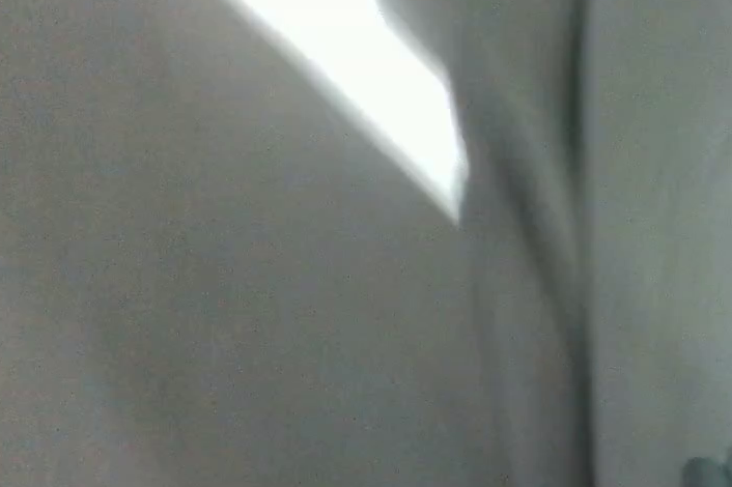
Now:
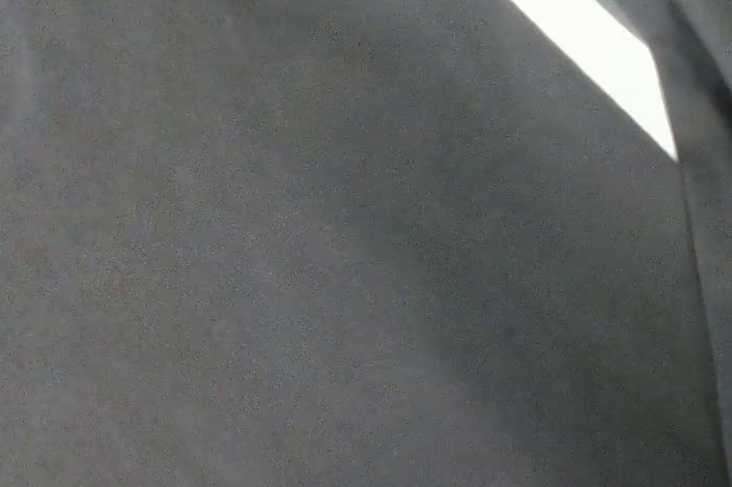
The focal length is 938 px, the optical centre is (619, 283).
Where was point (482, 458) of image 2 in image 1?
[314, 469]
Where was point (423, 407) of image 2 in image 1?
[255, 427]
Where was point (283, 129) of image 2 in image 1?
[104, 176]
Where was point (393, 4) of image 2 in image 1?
[213, 63]
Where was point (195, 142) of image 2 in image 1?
[11, 190]
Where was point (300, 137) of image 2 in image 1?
[122, 183]
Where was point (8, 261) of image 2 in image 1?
out of view
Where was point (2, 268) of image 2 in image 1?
out of view
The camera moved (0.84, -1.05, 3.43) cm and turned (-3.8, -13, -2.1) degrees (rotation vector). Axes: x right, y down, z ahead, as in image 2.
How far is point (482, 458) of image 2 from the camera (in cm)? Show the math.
Same point in image 1: (314, 469)
Lens distortion: small
Without the rotation = (314, 469) rotated by (3.8, 13, 2.1) degrees = (534, 391)
Shift in y = 391 - 458 = -67 px
Pixels from centre = 391 - 283 = 108 px
Depth = (focal length * move down - pixels from centre * move ahead) / shift = (938 * (-1.05) - 108 * 3.43) / (-67) = (-984.9 - 370.44) / (-67) = -1355.34 / (-67) = 20.2 cm
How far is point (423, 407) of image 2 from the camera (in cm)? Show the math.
Same point in image 1: (255, 427)
Lens distortion: small
Without the rotation = (255, 427) rotated by (3.8, 13, 2.1) degrees = (482, 348)
Shift in x = 482 - 423 = 59 px
Pixels from centre = 482 - 619 = -137 px
Depth = (focal length * move right - pixels from centre * move ahead) / shift = (938 * 0.84 - (-137) * 3.43) / 59 = (787.92 - (-469.91)) / 59 = 1257.83 / 59 = 21.3 cm
